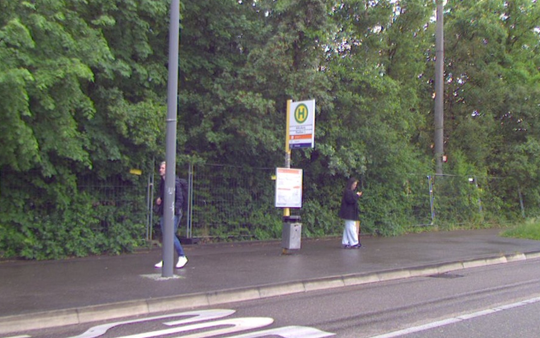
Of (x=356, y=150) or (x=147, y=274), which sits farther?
(x=356, y=150)

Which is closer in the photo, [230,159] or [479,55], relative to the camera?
[230,159]

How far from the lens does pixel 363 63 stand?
743 inches

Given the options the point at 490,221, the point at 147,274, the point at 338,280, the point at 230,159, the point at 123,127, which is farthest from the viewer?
the point at 490,221

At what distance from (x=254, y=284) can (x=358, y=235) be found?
977cm

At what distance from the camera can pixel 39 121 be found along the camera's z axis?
10.9m

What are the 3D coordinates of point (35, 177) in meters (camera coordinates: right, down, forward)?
(-4.98, 0.17, 12.81)

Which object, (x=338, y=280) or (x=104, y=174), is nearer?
(x=338, y=280)

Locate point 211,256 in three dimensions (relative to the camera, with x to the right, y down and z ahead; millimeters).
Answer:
(-1230, 1777, 12763)

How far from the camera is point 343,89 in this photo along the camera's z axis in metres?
17.7

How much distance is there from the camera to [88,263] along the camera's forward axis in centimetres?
1158

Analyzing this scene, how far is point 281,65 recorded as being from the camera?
15571 millimetres

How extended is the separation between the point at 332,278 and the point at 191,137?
254 inches

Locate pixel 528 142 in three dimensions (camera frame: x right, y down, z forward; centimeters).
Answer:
(1097, -105, 2621)

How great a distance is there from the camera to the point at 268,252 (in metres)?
13.8

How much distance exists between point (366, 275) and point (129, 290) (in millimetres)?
4595

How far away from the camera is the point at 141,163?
1392 centimetres

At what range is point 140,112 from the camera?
13352 mm

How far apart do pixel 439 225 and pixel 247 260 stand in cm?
1171

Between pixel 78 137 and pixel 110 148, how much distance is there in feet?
2.19

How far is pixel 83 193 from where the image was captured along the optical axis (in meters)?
13.2

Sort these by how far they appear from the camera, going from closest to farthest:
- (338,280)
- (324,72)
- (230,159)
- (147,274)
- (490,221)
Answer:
(147,274) < (338,280) < (230,159) < (324,72) < (490,221)

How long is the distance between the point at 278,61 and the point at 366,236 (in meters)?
6.36
